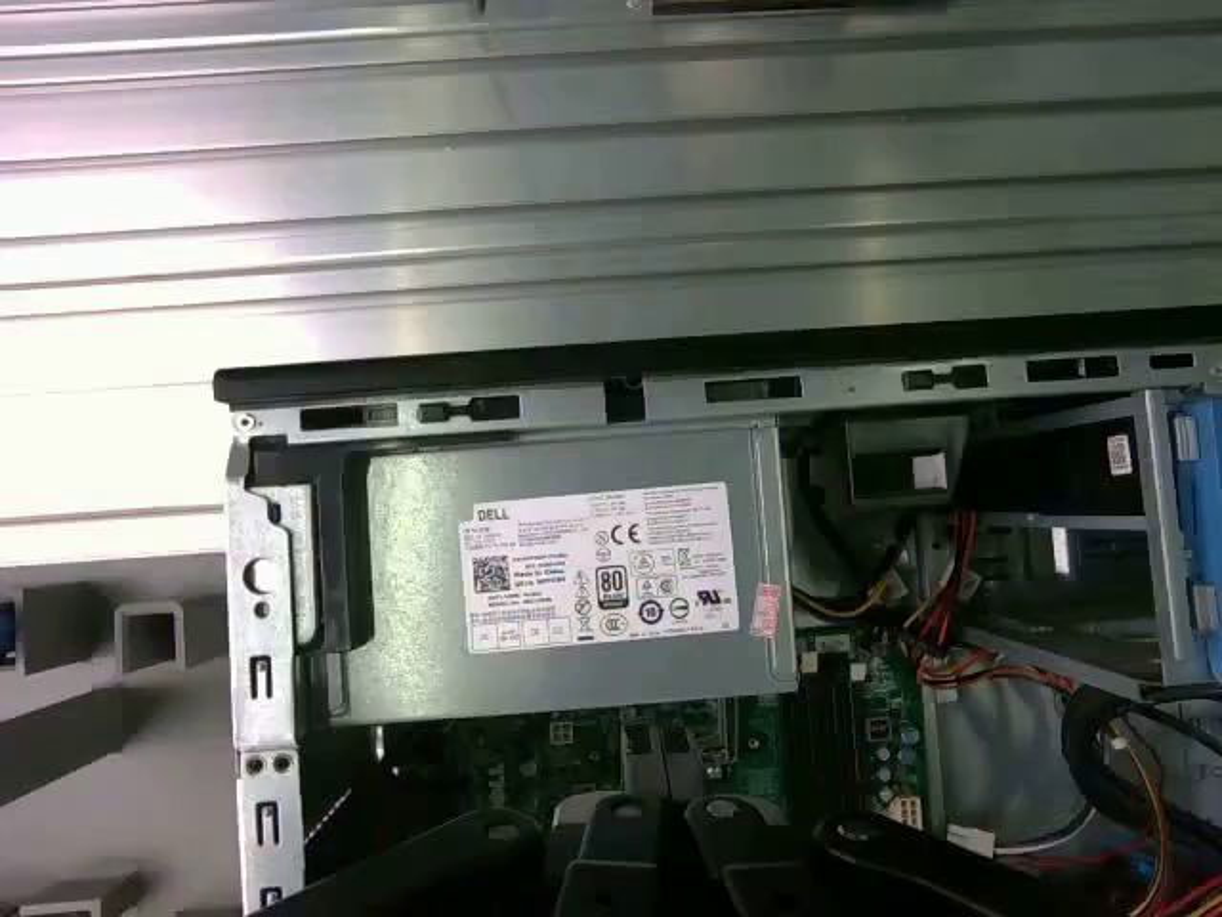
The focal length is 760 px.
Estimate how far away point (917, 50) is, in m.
0.39
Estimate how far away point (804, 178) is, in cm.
38.7
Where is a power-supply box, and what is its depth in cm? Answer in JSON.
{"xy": [571, 574], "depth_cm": 21.5}
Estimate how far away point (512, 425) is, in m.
0.21
